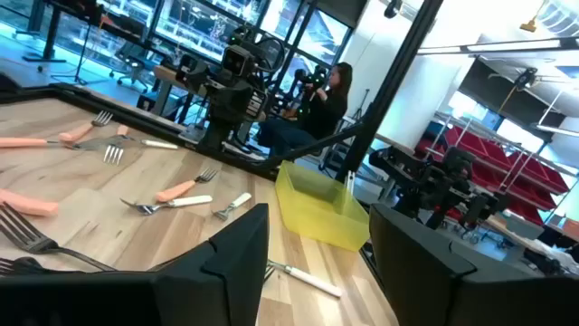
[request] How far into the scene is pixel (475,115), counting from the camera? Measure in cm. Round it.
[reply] About 430 centimetres.
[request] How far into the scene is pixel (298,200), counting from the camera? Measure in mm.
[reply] I'd estimate 545 millimetres.
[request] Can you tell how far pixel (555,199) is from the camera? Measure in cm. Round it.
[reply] Around 337 centimetres.
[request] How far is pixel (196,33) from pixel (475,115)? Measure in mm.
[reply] I get 4143 millimetres.
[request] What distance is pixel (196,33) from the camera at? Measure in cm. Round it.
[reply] Its depth is about 390 centimetres.
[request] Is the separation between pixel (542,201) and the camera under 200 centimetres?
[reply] no
